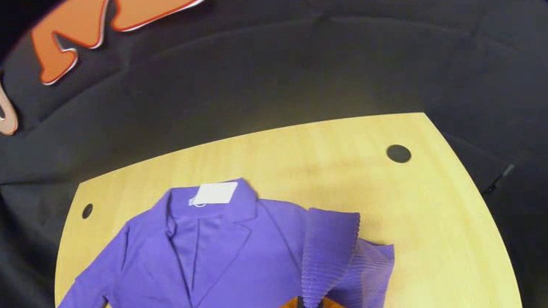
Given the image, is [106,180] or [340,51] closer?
[340,51]

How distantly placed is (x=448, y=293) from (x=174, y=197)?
54.1cm

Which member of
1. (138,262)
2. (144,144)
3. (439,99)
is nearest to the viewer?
(138,262)

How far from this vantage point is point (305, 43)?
0.346 meters

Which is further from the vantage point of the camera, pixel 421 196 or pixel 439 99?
pixel 439 99

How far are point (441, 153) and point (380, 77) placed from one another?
0.746 ft

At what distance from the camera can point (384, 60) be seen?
0.372 m

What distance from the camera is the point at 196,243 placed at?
1.224 feet

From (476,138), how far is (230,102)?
0.646 m

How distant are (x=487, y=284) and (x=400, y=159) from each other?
1.057 ft

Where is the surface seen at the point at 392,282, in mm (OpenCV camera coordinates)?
(169, 202, 256)

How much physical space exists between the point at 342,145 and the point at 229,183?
0.248 metres

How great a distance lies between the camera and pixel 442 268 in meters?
0.249

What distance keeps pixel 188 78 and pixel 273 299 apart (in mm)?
427

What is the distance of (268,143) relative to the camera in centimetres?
53.3

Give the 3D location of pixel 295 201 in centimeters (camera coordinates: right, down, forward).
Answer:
(3.7, 9.4, 40.4)

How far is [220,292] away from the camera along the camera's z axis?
28.7cm

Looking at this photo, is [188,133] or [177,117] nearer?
[177,117]

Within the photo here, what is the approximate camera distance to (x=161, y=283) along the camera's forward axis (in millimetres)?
308

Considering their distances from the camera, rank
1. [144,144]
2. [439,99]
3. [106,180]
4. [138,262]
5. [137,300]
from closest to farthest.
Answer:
[137,300] < [138,262] < [439,99] < [144,144] < [106,180]

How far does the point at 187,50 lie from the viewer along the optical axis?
1.085 feet

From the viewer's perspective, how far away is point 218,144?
566mm

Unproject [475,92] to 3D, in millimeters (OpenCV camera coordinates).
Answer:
(468, -211, 403)
